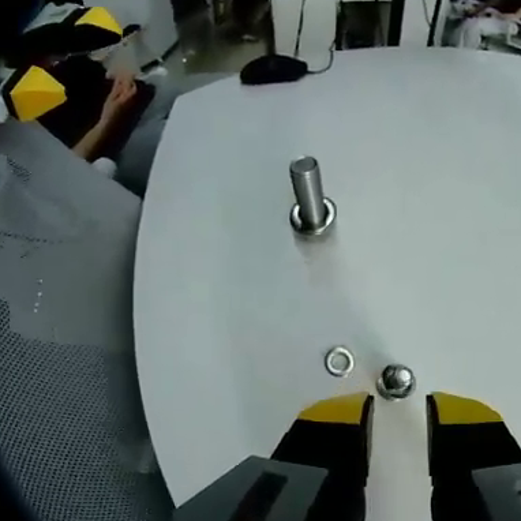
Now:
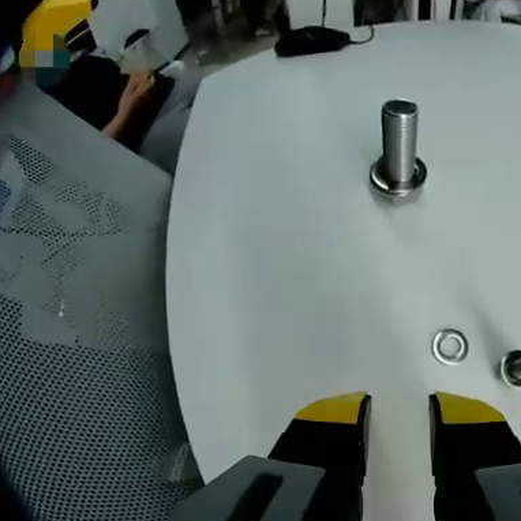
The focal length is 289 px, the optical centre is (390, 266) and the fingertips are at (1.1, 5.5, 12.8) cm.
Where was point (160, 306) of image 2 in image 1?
[126, 313]
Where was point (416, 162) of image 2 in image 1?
[328, 204]
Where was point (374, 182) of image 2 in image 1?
[292, 221]
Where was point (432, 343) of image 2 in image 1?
[325, 359]
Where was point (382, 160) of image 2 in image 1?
[297, 205]
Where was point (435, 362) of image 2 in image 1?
[331, 375]
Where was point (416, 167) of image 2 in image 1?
[328, 208]
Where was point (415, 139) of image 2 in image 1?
[322, 189]
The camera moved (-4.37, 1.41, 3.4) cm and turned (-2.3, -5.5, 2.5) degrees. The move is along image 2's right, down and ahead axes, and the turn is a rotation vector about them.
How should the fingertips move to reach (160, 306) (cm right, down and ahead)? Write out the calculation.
In image 1: (126, 313)
Lens distortion: too large to triangulate
Depth: about 16.9 cm
Right of the camera: about -17.8 cm
Down from the camera: about 3.1 cm
Offset = (right, down, depth) - fingertips = (-17.8, 3.1, 16.9) - (1.1, 5.5, 12.8) = (-18.9, -2.4, 4.1) cm
Between the fingers? no
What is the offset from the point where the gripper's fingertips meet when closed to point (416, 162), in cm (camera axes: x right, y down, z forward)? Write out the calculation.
In image 1: (328, 204)
Lens distortion: small
With the camera's turn undone = (328, 204) rotated by (2.3, 5.5, -2.5) degrees = (353, 195)
Parallax in x = 353 - 416 = -63 px
Pixels from centre = 353 - 390 = -37 px
Depth = (focal length * move right - pixels from centre * move ahead) / parallax = (289 * (-4.37) - (-37) * 3.4) / (-63) = (-1262.93 - (-125.8)) / (-63) = -1137.13 / (-63) = 18.0 cm
Right of the camera: about 1.7 cm
Down from the camera: about -6.7 cm
Offset = (right, down, depth) - fingertips = (1.7, -6.7, 18.0) - (1.1, 5.5, 12.8) = (0.6, -12.2, 5.2) cm
Between the fingers? no
